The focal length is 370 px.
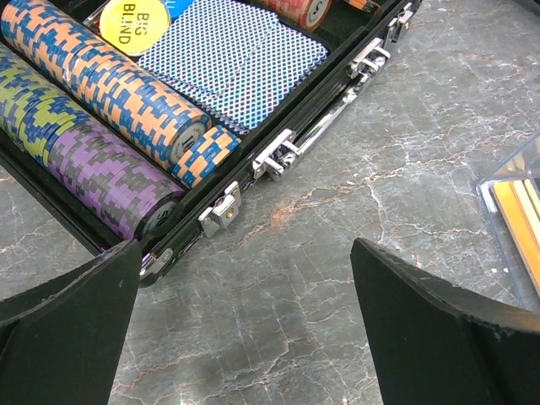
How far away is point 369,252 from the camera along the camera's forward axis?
5.25 inches

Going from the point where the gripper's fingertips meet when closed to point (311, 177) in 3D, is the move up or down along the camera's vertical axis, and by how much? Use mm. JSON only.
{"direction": "up", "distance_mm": 35}

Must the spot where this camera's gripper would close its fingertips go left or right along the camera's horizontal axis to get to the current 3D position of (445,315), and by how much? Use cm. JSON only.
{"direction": "right", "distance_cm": 4.8}

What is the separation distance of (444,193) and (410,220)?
0.03 m

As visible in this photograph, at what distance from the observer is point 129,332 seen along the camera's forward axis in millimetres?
189

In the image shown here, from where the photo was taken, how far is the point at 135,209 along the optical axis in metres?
0.17

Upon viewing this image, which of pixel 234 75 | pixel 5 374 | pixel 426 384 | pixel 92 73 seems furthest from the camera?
pixel 234 75

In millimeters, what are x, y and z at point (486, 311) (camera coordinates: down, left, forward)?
(24, -47, 81)

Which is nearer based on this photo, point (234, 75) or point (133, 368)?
point (133, 368)

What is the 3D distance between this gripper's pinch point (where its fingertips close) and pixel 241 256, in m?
0.06

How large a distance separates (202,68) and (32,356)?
0.20 meters

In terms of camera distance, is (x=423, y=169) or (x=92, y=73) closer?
(x=92, y=73)

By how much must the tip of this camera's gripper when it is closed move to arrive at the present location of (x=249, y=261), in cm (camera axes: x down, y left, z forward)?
(1.5, 0.2, 6.1)

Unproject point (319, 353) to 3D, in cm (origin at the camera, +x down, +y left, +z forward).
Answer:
(7.9, -2.5, 19.1)

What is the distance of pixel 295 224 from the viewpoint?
22.2cm

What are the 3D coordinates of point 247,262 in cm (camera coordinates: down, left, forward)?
(3.5, 1.3, 21.0)

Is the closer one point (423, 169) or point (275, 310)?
point (275, 310)

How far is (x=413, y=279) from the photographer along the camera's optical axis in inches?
4.06

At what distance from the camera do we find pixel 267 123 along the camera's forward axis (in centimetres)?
20.1

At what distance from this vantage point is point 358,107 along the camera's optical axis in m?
0.26

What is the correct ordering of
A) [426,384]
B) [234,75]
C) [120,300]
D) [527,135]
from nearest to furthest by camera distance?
[426,384] < [120,300] < [234,75] < [527,135]

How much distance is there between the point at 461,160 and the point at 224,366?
0.20 metres

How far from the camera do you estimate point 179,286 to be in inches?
7.92

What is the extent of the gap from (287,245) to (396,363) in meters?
0.11

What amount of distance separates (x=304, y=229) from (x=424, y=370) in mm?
133

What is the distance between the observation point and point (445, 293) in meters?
0.09

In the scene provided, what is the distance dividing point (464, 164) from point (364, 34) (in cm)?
10.7
